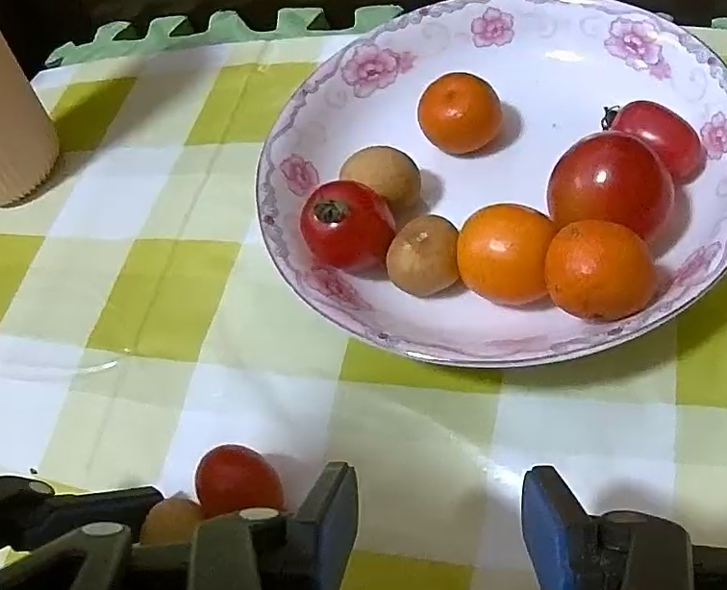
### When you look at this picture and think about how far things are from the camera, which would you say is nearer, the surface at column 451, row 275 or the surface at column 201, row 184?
surface at column 451, row 275

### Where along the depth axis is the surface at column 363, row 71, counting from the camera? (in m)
0.296

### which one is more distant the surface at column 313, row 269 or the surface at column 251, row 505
surface at column 313, row 269

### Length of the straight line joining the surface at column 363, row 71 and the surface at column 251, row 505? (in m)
0.185

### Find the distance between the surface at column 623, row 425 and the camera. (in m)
0.208

